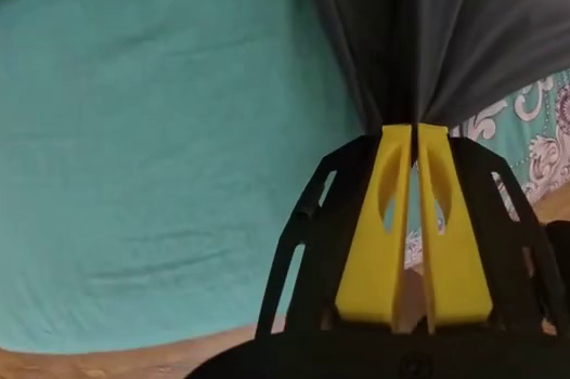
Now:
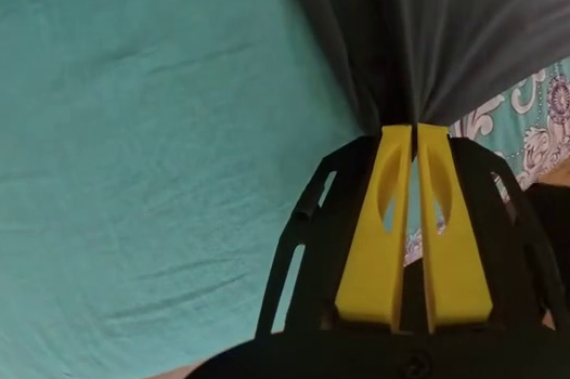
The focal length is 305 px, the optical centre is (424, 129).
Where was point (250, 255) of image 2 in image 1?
[235, 231]
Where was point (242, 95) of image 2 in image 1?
[243, 81]
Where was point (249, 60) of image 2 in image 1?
[253, 50]
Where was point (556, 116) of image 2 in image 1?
[566, 126]
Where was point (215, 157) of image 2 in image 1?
[212, 134]
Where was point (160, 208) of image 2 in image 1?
[158, 176]
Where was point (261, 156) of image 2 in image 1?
[255, 137]
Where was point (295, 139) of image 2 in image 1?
[288, 124]
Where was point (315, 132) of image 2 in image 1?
[308, 120]
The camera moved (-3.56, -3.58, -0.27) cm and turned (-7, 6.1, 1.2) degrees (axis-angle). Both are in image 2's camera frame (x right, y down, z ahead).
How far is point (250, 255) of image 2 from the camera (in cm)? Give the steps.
Same point in image 1: (235, 231)
Lens distortion: too large to triangulate
Depth by eye ≈ 19.6 cm
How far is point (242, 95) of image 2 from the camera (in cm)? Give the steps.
Same point in image 1: (243, 81)
Lens distortion: too large to triangulate
Depth by eye ≈ 19.7 cm
